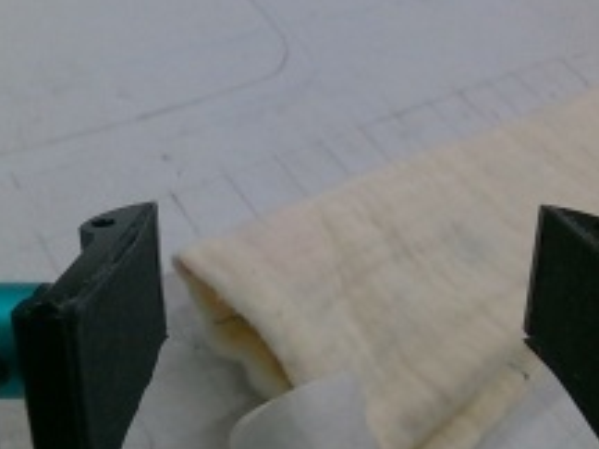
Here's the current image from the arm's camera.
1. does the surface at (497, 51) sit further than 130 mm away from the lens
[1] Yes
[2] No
[1] Yes
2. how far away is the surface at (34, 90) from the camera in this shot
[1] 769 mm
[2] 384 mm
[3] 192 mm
[3] 192 mm
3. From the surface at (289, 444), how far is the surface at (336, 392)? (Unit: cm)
1.4 cm
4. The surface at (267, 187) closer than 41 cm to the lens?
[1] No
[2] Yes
[2] Yes
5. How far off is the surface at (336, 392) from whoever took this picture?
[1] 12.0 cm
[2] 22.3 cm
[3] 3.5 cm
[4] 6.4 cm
[1] 12.0 cm
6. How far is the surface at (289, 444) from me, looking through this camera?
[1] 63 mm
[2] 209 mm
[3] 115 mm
[3] 115 mm
